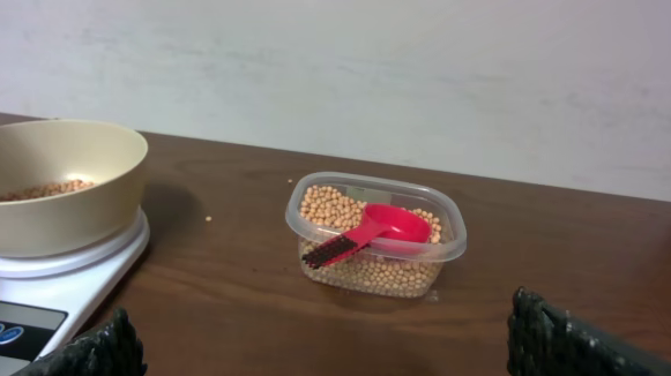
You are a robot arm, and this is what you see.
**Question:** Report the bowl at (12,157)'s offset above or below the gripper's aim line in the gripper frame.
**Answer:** Down by 34 mm.

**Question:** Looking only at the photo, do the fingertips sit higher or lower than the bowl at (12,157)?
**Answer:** Lower.

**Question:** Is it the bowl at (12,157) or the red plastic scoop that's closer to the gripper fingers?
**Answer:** The red plastic scoop.

